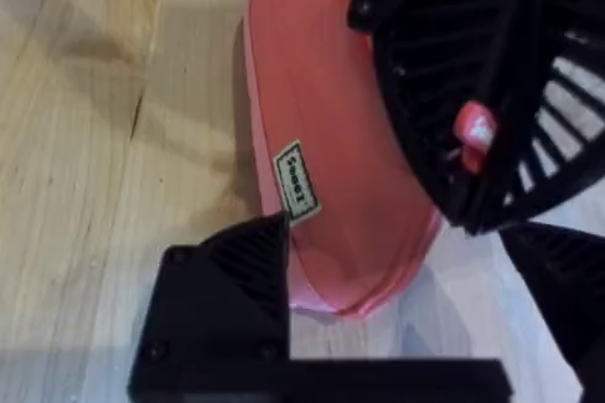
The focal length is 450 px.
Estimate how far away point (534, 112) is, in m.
0.110
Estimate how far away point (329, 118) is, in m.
0.209
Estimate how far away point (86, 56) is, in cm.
26.3
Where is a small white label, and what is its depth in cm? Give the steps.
Pixel: (296, 180)
Opposite edges: (284, 148), (305, 218)
Size in pixels = sqrt((305 - 284)^2 + (218 - 148)^2) = 73 px
True size: about 3.5 cm
Distance from the camera = focal length * true size / size in pixels = 450 * 3.5 / 73 = 21.6 cm
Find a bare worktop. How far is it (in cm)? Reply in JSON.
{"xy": [36, 189], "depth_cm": 22.5}
